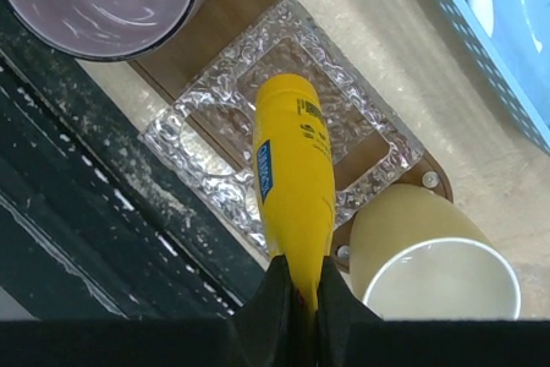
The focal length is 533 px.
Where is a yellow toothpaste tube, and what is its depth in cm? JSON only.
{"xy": [291, 160], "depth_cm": 16.8}
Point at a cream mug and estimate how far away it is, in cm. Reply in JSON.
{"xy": [433, 271], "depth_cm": 31.6}
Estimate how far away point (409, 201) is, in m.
0.296
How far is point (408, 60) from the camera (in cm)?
35.7
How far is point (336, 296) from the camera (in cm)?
10.3
